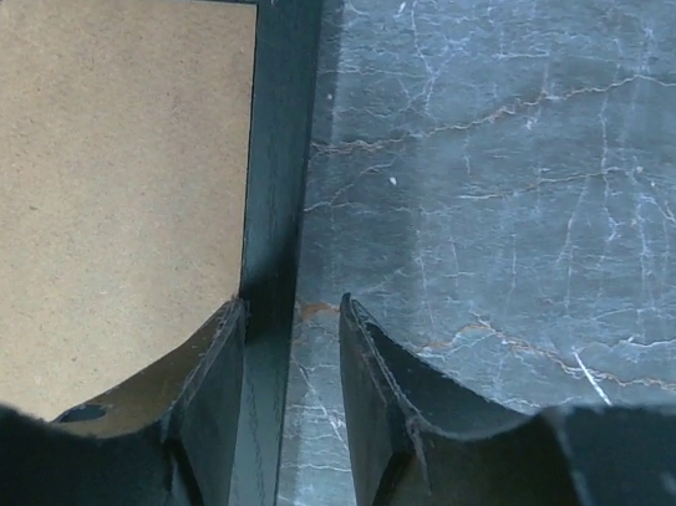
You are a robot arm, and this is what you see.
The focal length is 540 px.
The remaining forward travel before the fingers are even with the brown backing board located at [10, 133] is 3.8 cm.
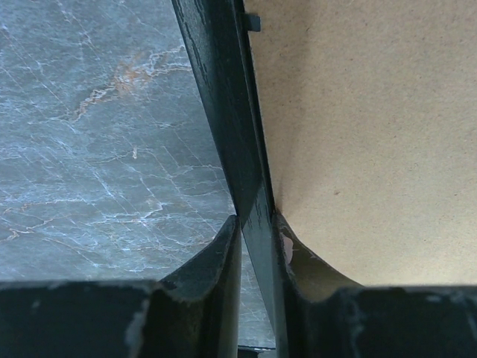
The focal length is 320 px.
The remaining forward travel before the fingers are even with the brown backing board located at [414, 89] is 0.8 cm.
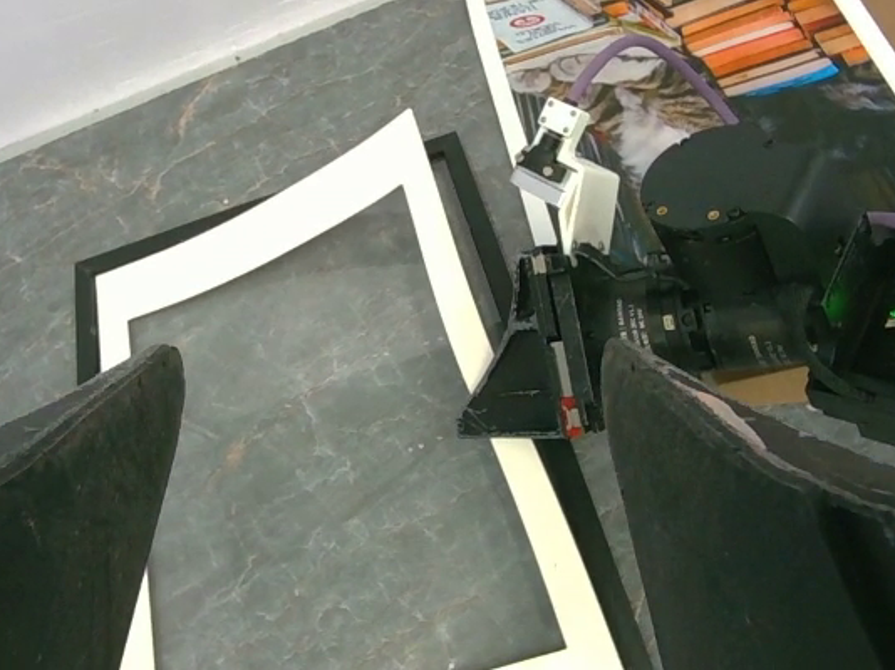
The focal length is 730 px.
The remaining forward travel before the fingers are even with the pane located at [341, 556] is 7.3 cm.
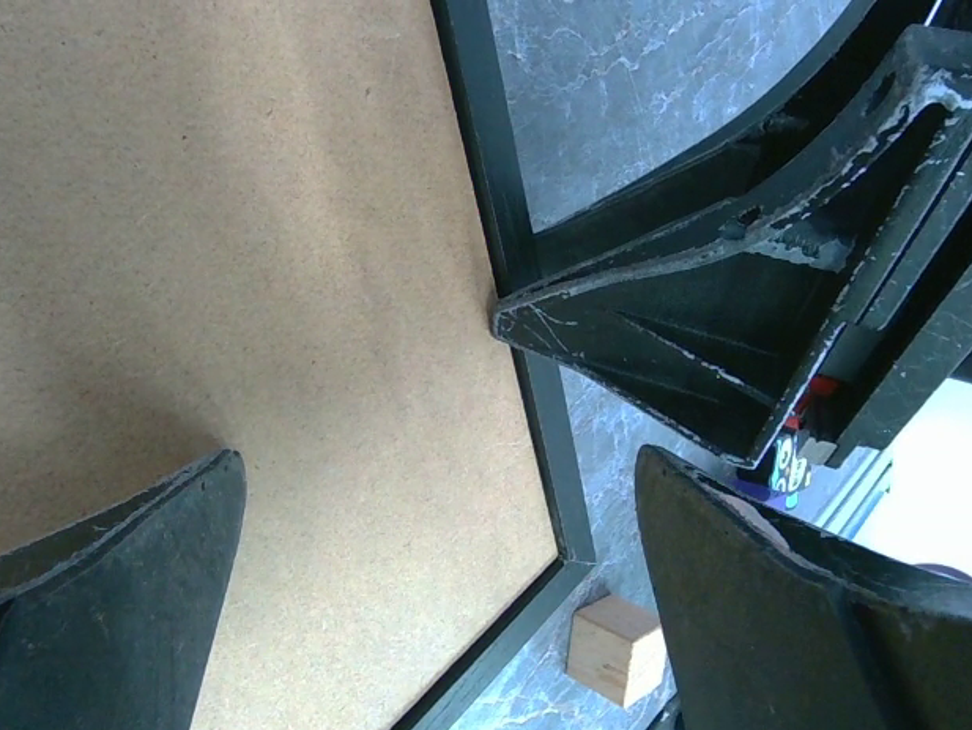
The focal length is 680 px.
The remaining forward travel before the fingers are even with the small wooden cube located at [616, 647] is 1.0 cm.
